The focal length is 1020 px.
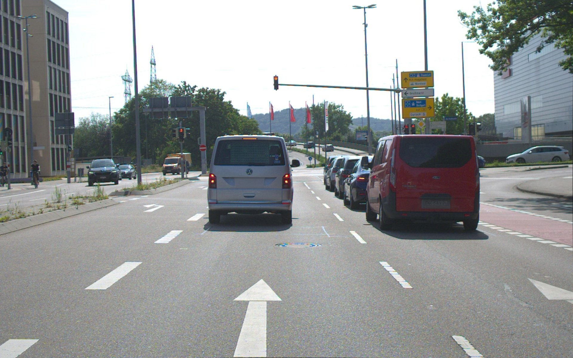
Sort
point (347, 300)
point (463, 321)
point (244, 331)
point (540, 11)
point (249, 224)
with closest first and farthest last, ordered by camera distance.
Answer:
point (244, 331), point (463, 321), point (347, 300), point (249, 224), point (540, 11)

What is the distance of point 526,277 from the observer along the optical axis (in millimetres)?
12725

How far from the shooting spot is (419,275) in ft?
42.2

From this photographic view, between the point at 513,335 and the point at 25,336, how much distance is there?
411cm

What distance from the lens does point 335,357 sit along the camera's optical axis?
776 cm

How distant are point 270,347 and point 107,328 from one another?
1693 mm

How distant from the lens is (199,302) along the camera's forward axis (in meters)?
10.6

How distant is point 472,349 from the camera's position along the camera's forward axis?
8054 millimetres

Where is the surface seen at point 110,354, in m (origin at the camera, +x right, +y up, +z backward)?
(-1.33, -1.36, -7.82)

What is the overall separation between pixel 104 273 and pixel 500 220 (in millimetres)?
12700

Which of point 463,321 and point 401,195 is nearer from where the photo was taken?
point 463,321

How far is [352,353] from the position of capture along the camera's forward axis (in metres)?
8.04

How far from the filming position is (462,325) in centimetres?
911

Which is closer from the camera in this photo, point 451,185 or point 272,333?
point 272,333

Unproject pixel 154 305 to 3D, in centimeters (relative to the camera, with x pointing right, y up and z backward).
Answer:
(-131, -131, -1030)

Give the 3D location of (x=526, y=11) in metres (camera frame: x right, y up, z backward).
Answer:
(8.59, 5.78, -36.28)

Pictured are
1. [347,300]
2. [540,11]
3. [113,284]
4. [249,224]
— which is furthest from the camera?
[540,11]

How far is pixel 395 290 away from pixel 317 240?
22.4 feet

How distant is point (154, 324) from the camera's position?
922 cm

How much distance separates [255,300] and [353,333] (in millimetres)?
2050

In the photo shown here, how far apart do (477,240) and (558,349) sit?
1006cm

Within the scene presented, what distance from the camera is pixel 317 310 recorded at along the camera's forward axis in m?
10.1

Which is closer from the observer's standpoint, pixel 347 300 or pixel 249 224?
pixel 347 300
